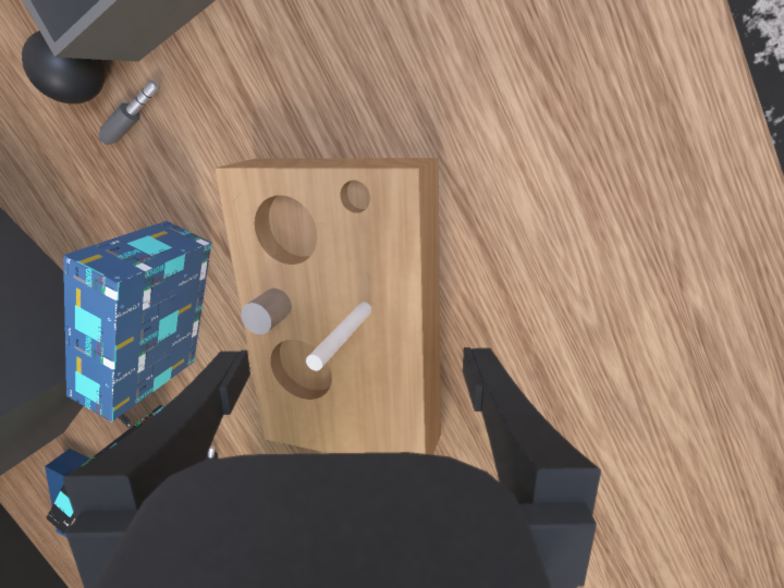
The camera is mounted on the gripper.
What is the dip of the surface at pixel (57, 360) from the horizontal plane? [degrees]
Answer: 90°
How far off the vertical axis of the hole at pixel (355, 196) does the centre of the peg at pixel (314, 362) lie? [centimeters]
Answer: 6.3 centimetres
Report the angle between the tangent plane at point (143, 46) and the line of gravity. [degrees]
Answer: 0°
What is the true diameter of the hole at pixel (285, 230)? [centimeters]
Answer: 4.0 centimetres
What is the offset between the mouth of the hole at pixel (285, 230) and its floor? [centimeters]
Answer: 1.5 centimetres
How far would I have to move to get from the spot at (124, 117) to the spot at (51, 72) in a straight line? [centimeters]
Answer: 4.2 centimetres
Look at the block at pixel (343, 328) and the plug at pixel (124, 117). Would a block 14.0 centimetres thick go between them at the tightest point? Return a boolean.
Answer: false
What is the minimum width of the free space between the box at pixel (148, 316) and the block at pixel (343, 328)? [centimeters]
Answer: 4.6 centimetres
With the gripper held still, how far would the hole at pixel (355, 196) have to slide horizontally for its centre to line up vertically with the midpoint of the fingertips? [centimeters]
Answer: 5.3 centimetres
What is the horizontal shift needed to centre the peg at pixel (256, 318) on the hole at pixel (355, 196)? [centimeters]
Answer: 8.7 centimetres
